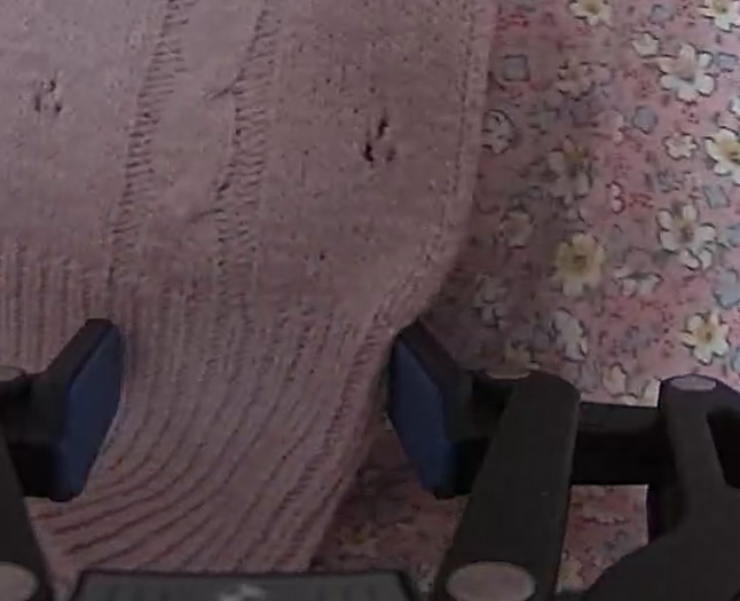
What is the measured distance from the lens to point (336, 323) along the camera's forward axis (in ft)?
0.443

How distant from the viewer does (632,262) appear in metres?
0.162

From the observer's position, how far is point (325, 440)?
0.133 meters

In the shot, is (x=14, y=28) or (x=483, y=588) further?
(x=14, y=28)

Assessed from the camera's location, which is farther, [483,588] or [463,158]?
[463,158]

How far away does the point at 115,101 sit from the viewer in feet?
0.498

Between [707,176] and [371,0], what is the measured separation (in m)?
0.078

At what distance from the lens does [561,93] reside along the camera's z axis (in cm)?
16.8

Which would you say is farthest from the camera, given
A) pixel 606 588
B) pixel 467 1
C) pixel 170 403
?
pixel 467 1

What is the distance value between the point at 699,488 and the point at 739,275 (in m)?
0.099

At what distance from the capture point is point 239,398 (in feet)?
0.441

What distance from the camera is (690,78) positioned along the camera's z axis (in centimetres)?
17.0

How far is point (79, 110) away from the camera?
0.151 meters

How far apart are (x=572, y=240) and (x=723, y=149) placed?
4.1 centimetres

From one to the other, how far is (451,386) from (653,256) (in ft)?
0.245

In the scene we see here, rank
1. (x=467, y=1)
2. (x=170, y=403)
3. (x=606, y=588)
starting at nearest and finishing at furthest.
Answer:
(x=606, y=588) < (x=170, y=403) < (x=467, y=1)

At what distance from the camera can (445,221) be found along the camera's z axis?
14.4cm

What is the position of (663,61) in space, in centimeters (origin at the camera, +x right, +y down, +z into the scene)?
(6.4, -4.9, 17.0)

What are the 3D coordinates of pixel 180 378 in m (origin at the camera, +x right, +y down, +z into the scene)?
(-0.030, 0.013, 0.135)

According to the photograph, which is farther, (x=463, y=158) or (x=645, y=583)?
(x=463, y=158)

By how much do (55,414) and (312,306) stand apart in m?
0.052

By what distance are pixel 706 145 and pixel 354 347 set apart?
89 millimetres

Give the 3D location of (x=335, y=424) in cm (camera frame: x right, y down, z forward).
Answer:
(-0.5, 1.9, 13.2)
